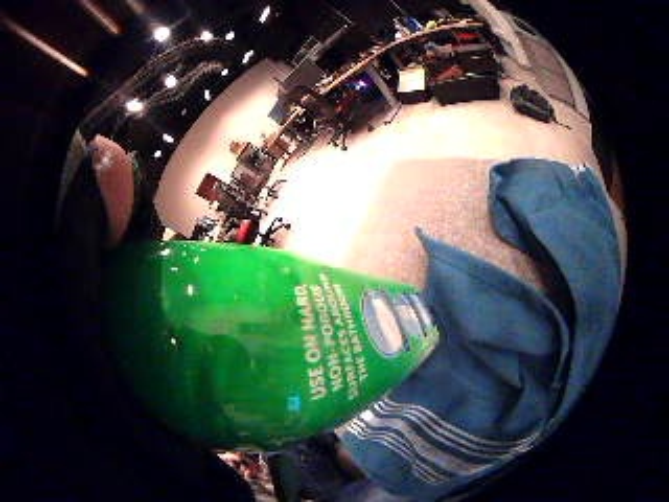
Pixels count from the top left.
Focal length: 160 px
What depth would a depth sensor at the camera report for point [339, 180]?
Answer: Depth: 1.438 meters.
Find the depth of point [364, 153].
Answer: Point [364, 153] sits about 1.351 meters away.
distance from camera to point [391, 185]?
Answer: Close to 0.247 meters.
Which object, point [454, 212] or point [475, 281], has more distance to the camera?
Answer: The farther one is point [454, 212].
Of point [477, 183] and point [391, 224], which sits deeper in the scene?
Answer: Point [391, 224] is further.
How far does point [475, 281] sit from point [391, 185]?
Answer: I get 0.195 meters.
